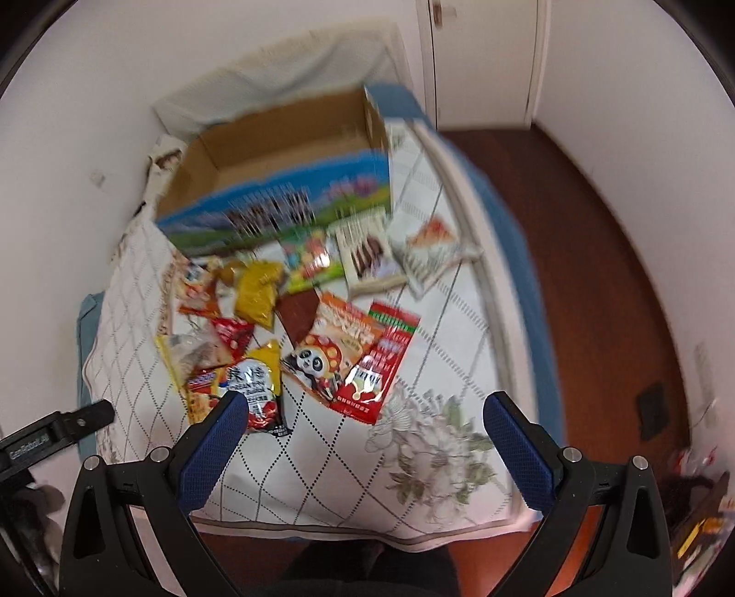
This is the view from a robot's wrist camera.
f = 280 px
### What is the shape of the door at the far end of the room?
The door appears rectangular.

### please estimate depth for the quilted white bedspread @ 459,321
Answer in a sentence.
It's about 333 millimetres away.

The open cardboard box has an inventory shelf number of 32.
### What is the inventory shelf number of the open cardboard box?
The inventory shelf number of the open cardboard box is 32.

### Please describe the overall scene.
An open cardboard box with a blue and green printed side rests on a covered surface, with several colourful packets scattered in front of it. The cover is pale with a diamond pattern and a floral design. A reddish-brown floor, white walls and a door are visible around it.

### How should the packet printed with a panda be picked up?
Gently, by its edge, without crushing it.

